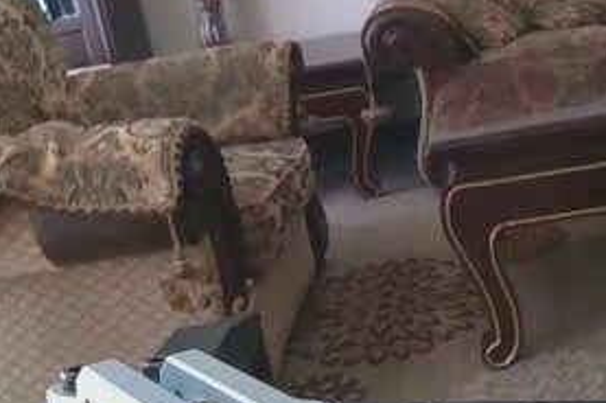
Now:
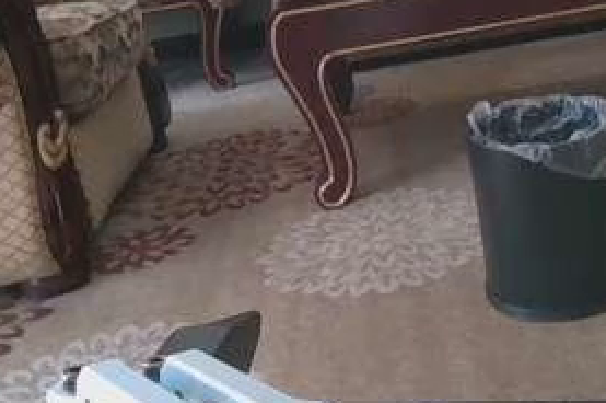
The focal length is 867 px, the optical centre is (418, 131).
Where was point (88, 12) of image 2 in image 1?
[268, 167]
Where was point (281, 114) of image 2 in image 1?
[430, 238]
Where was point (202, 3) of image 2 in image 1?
[354, 118]
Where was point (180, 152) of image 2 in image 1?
[339, 278]
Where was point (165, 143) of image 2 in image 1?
[324, 268]
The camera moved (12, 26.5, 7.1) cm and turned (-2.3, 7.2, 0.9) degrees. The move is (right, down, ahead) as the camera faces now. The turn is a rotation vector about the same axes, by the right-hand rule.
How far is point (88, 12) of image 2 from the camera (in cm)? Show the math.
In image 1: (268, 167)
Lens distortion: small
Without the rotation = (268, 167) rotated by (2.3, -7.2, -0.9) degrees = (153, 136)
Disparity in y = 136 - 12 = 124 px
Pixels from centre = 136 - 131 = 5 px
Depth = (focal length * move down - pixels from centre * move ahead) / disparity = (867 * 26.5 - 5 * 7.1) / 124 = (22975.5 - 35.5) / 124 = 22940 / 124 = 185.0 cm
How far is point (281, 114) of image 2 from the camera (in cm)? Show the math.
In image 1: (430, 238)
Lens distortion: small
Without the rotation = (430, 238) rotated by (2.3, -7.2, -0.9) degrees = (322, 204)
Disparity in y = 204 - 114 = 90 px
Pixels from centre = 204 - 131 = 73 px
Depth = (focal length * move down - pixels from centre * move ahead) / disparity = (867 * 26.5 - 73 * 7.1) / 90 = (22975.5 - 518.3) / 90 = 22457.2 / 90 = 249.5 cm
